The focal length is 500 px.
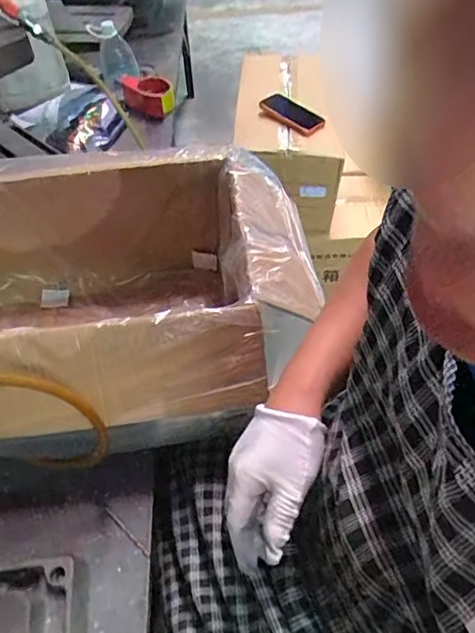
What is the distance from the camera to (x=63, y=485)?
653 millimetres

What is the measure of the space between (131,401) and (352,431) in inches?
11.17

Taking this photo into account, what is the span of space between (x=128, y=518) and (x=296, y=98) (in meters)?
0.969

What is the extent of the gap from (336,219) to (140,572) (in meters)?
0.939

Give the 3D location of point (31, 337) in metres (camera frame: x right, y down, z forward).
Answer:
(-0.224, 0.023, 0.540)

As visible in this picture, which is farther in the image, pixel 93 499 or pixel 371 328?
pixel 93 499

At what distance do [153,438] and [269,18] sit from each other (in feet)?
7.703

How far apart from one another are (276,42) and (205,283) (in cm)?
199.1

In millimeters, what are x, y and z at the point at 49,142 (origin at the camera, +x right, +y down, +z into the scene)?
(-399, -371, 1059)

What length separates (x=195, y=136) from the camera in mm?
2108

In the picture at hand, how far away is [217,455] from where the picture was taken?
2.125ft

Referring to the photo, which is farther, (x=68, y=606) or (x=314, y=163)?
(x=314, y=163)

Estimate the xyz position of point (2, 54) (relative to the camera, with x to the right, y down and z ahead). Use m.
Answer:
(-0.340, -0.379, 0.721)

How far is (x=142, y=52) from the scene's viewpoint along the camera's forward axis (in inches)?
62.13

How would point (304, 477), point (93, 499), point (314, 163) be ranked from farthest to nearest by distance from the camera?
point (314, 163)
point (93, 499)
point (304, 477)

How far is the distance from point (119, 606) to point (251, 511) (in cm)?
27.8

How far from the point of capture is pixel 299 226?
68.9cm

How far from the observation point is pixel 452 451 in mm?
213

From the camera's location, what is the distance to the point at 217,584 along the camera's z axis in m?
0.586

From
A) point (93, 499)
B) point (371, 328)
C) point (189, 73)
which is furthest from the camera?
point (189, 73)

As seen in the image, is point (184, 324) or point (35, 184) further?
point (35, 184)

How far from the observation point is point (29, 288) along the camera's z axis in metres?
0.818

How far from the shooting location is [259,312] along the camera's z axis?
1.780 ft
